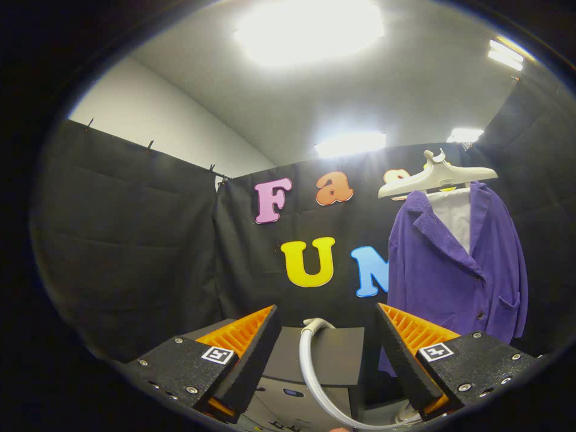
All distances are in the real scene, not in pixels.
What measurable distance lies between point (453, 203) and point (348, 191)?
0.756 m

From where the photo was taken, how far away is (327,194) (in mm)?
1152

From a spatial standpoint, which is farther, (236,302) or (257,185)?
(257,185)

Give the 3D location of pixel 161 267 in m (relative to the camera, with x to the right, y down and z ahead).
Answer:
(-0.712, 0.300, 0.879)

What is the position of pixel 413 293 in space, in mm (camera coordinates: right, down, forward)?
(280, 206, 353)

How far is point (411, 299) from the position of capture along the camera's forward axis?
0.349 m

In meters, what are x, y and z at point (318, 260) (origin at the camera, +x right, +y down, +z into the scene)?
(0.161, 0.276, 1.022)

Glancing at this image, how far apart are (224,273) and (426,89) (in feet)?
9.977

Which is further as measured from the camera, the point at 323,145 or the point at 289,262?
the point at 323,145

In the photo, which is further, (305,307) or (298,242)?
(298,242)

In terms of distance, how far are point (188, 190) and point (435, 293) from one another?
1383 mm

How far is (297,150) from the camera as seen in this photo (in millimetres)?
3180

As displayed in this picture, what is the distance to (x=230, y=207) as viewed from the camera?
130.3cm

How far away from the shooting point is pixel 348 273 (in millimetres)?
935

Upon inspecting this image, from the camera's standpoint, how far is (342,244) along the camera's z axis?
100.6cm

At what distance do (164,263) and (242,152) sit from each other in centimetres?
205.8

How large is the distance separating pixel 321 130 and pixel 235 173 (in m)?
1.455

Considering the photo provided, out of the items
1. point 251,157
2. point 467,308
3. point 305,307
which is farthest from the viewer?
point 251,157

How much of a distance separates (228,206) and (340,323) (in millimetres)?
1069

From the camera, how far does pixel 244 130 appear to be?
246.8cm

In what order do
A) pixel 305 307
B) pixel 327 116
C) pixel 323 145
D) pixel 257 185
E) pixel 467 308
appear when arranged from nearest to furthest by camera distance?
pixel 467 308 < pixel 305 307 < pixel 257 185 < pixel 327 116 < pixel 323 145

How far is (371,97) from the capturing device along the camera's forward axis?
73.27 inches

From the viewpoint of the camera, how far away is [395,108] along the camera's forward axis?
1994 mm
